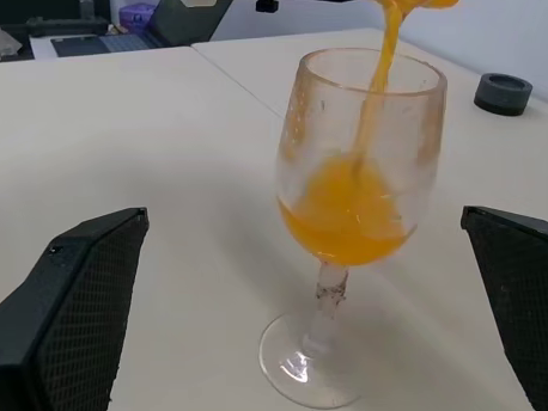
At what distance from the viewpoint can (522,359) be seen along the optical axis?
3.32 inches

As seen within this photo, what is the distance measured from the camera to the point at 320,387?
267 millimetres

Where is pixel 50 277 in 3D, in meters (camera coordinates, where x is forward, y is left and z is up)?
(0.067, 0.032, -0.010)

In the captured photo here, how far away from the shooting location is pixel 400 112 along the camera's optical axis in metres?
0.180

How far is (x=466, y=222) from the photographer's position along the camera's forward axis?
10.7 cm

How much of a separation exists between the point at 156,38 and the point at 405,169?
39.04 inches

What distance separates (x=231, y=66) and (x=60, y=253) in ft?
2.118

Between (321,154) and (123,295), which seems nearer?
(123,295)

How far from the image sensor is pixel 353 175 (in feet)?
0.633

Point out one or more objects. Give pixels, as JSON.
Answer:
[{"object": "wine glass", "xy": [354, 206]}]

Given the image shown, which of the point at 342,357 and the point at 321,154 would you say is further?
the point at 342,357

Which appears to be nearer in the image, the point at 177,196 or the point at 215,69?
the point at 177,196

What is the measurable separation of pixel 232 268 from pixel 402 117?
0.190 metres

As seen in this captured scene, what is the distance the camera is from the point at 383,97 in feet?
0.577

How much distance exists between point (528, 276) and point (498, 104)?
60.0 centimetres

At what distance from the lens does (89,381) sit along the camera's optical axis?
0.231ft

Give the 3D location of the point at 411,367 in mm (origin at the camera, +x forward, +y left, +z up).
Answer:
(286, -80, -95)

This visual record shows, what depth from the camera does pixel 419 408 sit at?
0.265 m
